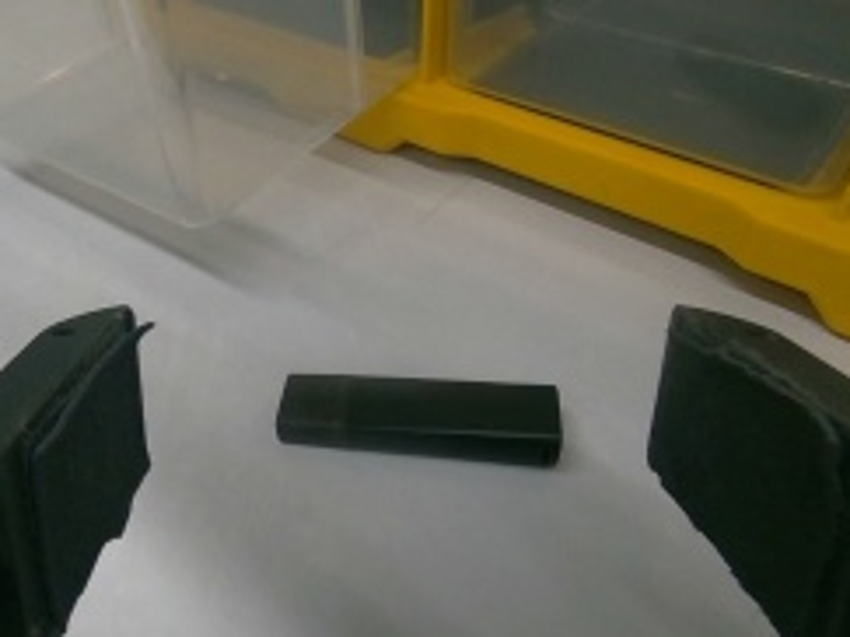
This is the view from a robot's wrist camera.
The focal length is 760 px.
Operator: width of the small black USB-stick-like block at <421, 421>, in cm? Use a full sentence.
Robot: The estimated width of the small black USB-stick-like block at <421, 421> is 1.6 centimeters.
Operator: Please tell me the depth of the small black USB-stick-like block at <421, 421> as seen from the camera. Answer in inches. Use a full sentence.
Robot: The range from the camera to the small black USB-stick-like block at <421, 421> is 6.4 inches.
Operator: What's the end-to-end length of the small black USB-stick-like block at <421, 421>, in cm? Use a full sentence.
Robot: At full length, the small black USB-stick-like block at <421, 421> measures close to 6.0 centimeters.
